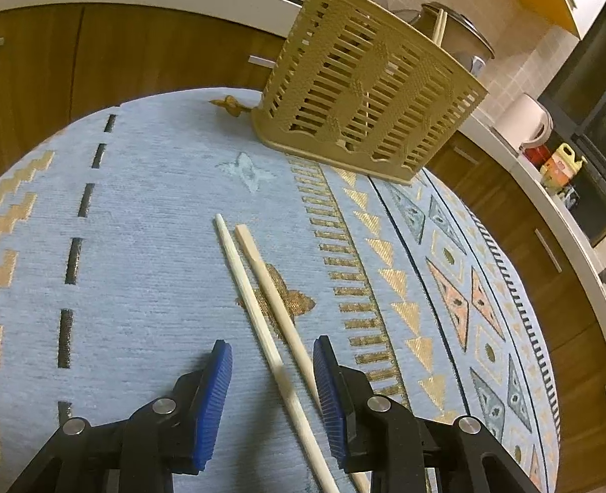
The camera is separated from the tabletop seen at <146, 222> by 150 millimeters.
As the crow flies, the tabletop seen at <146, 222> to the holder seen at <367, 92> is 186 millimeters.
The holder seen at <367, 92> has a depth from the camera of 217 millimeters.
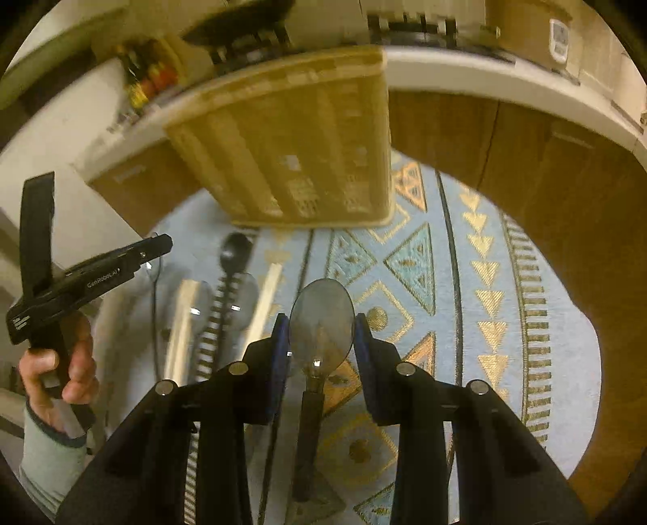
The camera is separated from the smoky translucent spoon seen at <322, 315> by 116 millimeters.
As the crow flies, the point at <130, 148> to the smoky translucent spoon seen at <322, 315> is 565 millimeters.
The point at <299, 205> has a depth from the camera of 222 millimeters.
